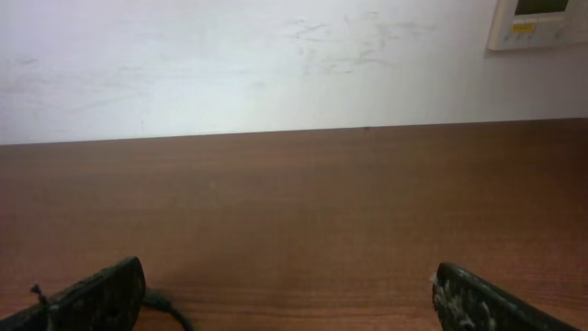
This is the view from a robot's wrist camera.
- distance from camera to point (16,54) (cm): 57
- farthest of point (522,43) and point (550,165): point (522,43)
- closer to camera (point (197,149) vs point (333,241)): point (333,241)
